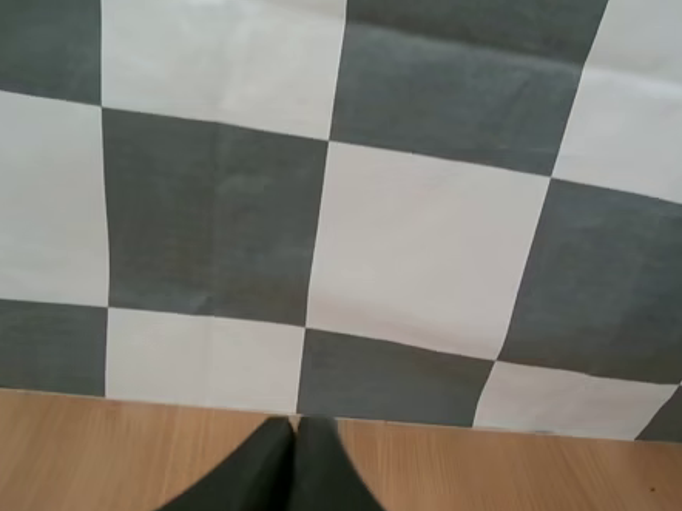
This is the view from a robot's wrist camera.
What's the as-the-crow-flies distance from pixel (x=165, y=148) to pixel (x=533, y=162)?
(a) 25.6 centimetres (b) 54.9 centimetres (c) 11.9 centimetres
(a)
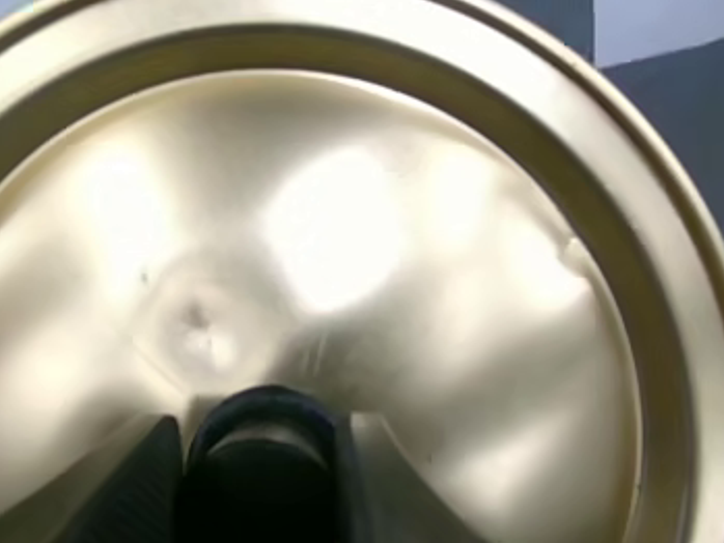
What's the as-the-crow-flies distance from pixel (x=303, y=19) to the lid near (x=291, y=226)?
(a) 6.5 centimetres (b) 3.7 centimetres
(b)
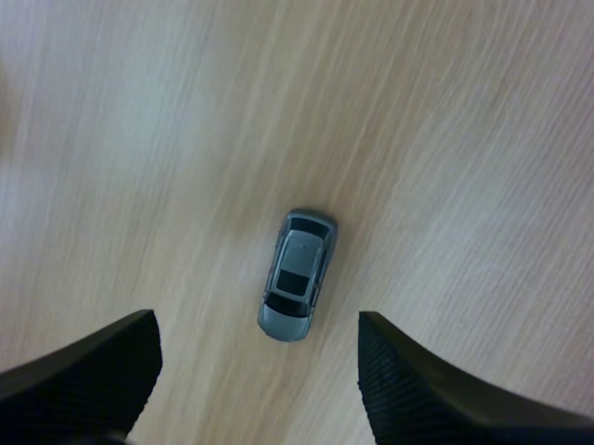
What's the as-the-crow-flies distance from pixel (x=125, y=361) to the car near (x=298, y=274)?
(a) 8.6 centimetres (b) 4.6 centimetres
(a)
